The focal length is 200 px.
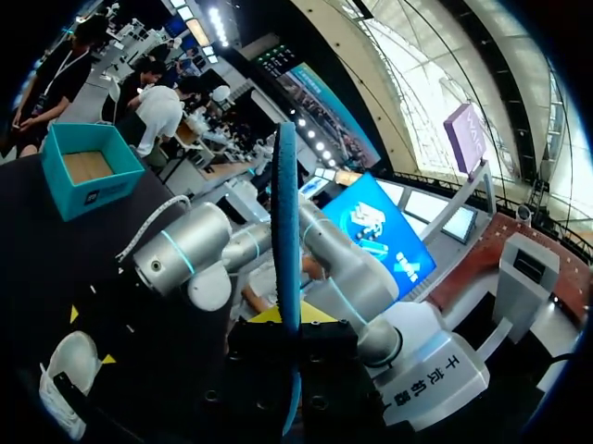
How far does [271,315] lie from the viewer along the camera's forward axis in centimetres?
9.3

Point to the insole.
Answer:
(286, 231)

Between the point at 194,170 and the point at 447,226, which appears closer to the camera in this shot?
the point at 194,170

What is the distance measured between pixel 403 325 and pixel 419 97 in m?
5.380

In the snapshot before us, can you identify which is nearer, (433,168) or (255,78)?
(433,168)

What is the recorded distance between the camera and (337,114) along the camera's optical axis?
17.303 feet

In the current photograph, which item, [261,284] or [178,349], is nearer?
[178,349]

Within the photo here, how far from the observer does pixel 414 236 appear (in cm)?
141.4

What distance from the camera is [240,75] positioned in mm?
4924

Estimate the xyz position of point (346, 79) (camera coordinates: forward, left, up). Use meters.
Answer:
(4.477, -1.552, 4.396)

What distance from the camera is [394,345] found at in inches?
14.83

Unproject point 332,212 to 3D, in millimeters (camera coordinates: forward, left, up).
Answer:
(1559, -300, 114)

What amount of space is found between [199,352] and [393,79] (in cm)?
620.0

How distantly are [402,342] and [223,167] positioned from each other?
3.652m

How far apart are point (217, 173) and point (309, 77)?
463.5cm

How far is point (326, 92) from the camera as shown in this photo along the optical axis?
5.003 metres

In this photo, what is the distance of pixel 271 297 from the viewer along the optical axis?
1.178 meters

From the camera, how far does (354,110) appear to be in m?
5.074
